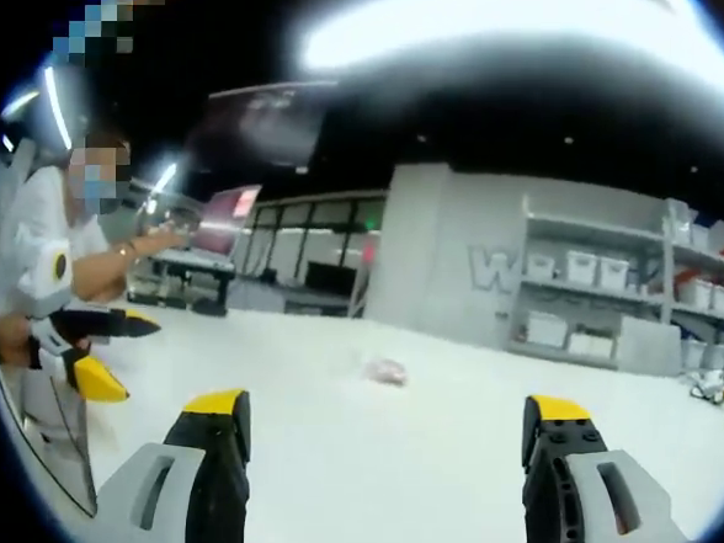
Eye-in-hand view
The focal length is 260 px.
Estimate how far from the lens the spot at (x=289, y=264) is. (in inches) ~184.5 inches
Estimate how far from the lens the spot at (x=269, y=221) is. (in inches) ~202.3 inches
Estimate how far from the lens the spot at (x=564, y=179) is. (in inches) ~89.7 inches
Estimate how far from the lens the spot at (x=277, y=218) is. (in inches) ~199.0 inches
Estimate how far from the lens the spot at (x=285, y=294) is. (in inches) ~92.4 inches
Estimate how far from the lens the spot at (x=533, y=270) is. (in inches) ~77.0 inches
